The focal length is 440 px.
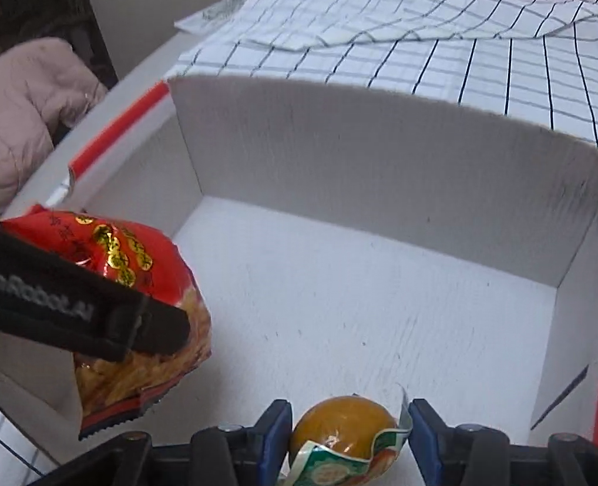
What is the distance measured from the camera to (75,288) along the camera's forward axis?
88mm

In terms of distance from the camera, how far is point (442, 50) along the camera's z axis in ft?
1.574

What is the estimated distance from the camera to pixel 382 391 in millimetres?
222

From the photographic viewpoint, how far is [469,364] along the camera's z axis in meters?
0.223

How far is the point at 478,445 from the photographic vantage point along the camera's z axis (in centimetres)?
7.9

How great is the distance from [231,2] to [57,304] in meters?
0.750

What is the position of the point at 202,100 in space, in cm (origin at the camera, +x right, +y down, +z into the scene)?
(-6.5, -9.5, 27.5)

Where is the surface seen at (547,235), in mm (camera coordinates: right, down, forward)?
(141, -8, 223)

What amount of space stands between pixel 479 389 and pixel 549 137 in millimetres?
138

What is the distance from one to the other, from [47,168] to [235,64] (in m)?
0.252

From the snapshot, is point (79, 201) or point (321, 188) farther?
point (321, 188)

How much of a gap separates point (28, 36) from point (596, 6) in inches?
135.49

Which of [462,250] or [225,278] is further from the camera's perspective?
[225,278]

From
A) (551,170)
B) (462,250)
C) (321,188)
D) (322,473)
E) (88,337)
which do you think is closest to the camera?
(88,337)

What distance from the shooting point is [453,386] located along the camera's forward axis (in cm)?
21.6

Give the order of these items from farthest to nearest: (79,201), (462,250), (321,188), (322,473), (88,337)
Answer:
1. (321,188)
2. (462,250)
3. (79,201)
4. (322,473)
5. (88,337)

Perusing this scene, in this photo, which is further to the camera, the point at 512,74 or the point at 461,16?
the point at 461,16

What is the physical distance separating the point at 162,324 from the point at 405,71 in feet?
1.324

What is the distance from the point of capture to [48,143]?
79.8 centimetres

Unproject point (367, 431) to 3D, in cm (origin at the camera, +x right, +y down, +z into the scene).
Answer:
(2.0, 5.8, 12.4)

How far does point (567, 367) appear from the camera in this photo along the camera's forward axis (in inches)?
6.47

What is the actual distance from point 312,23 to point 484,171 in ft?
1.450

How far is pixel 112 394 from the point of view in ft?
0.463
